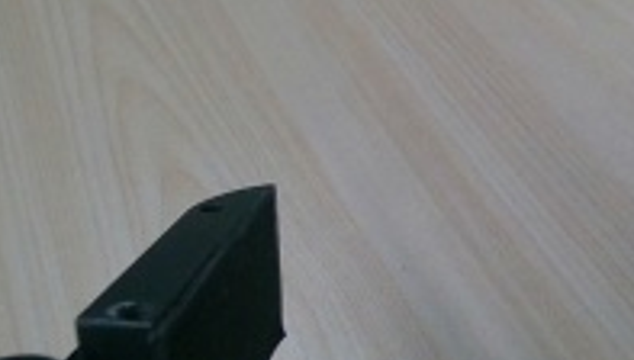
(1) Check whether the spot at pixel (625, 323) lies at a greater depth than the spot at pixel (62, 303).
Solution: no
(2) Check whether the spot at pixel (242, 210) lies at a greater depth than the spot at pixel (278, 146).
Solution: no
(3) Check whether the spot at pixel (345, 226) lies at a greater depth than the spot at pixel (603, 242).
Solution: yes
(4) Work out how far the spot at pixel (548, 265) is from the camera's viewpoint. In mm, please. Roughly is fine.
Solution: Looks like 153 millimetres.
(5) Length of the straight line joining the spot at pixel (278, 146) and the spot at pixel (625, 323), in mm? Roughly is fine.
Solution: Around 103 millimetres, point to point.
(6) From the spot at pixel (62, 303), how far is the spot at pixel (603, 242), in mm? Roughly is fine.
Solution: Best guess: 136 millimetres.
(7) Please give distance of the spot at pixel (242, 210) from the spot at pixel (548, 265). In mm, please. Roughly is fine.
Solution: I'd say 88 millimetres.
